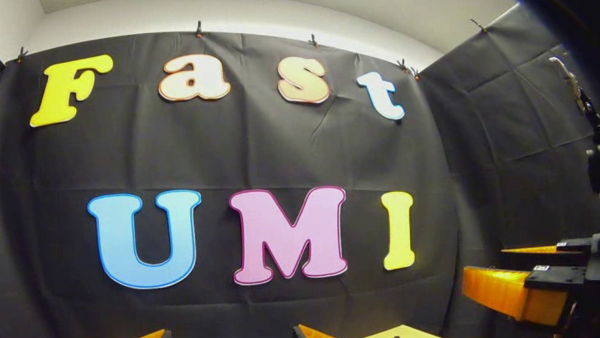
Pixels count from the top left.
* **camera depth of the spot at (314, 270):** 33 inches
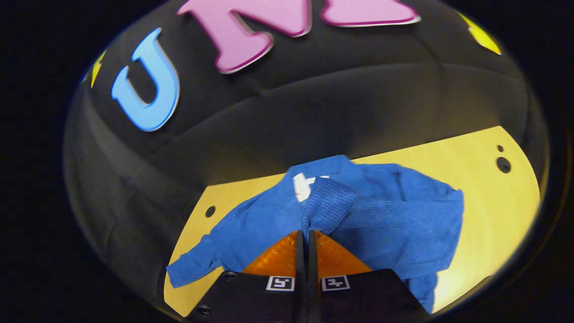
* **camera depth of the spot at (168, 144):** 17 inches
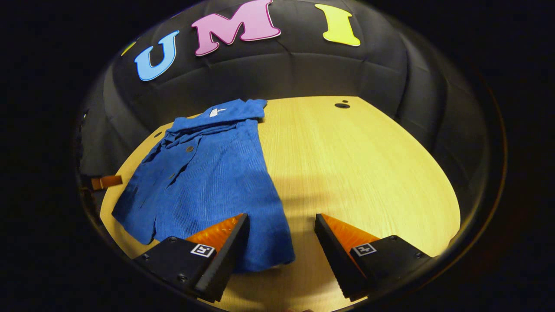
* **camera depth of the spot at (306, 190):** 7 inches
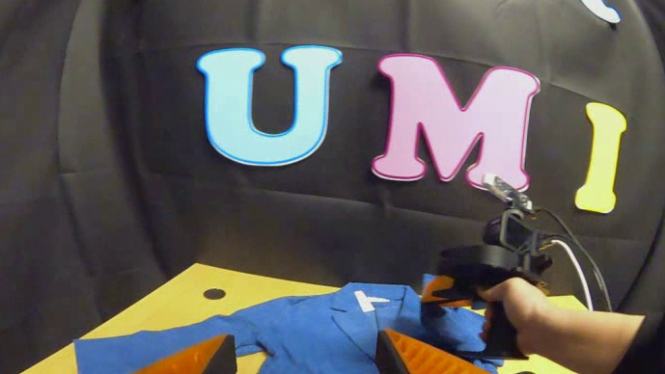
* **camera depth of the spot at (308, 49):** 27 inches
